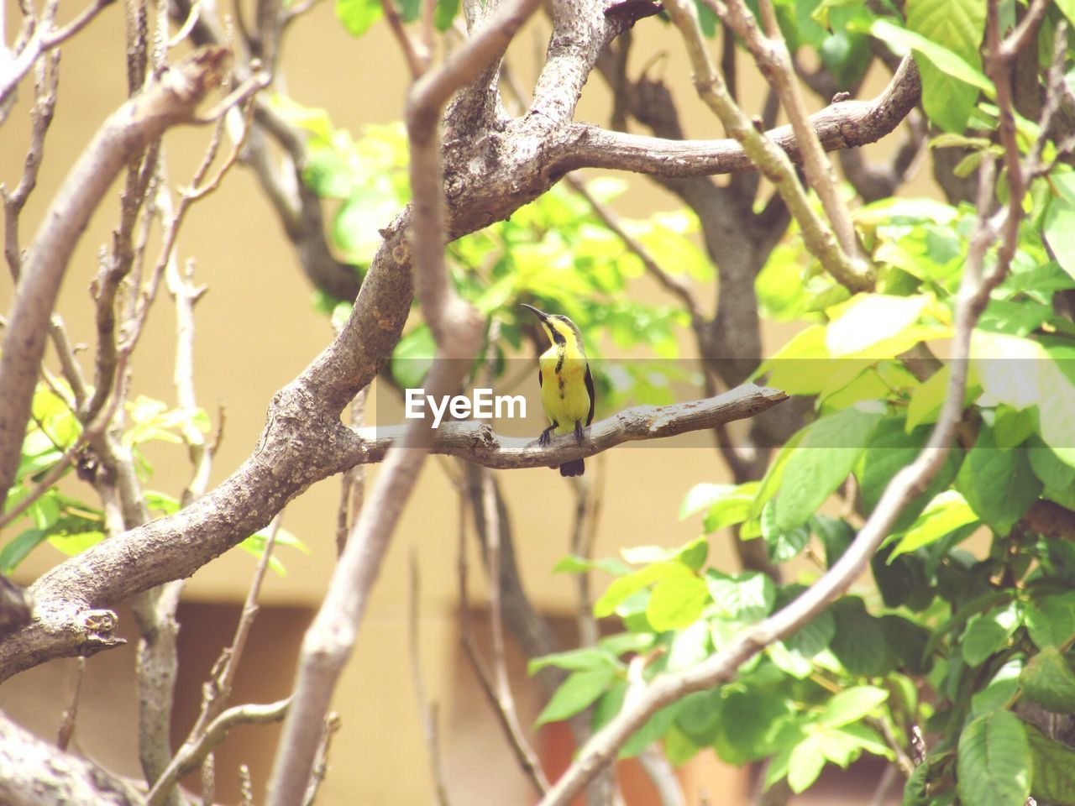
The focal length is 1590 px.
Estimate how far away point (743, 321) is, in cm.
131.6
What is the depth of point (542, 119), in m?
0.799
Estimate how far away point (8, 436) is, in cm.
66.5
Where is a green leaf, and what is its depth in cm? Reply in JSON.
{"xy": [821, 463], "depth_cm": 90.0}
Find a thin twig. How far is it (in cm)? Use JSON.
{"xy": [498, 644], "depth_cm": 124.9}
